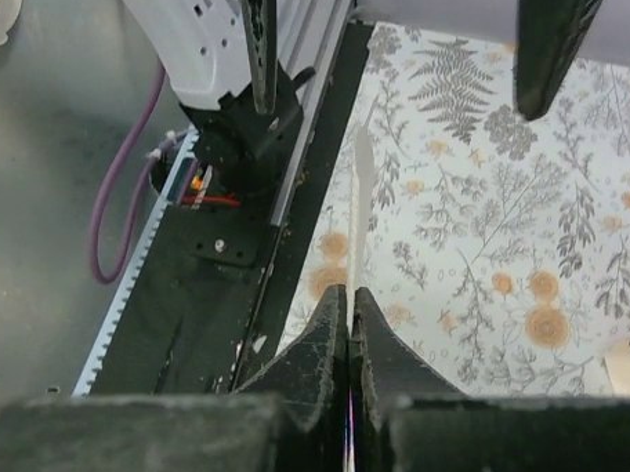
Quick one: depth of the spot at pixel x=387, y=180?
Answer: 55.9 centimetres
The spot at pixel x=263, y=420 is how far from the camera?
Answer: 3.5 centimetres
The spot at pixel x=435, y=60 from the spot at pixel x=40, y=130, distance?
Answer: 45.0 centimetres
Looking at this photo, what's the depth of the spot at pixel x=464, y=233?
Answer: 52.6 centimetres
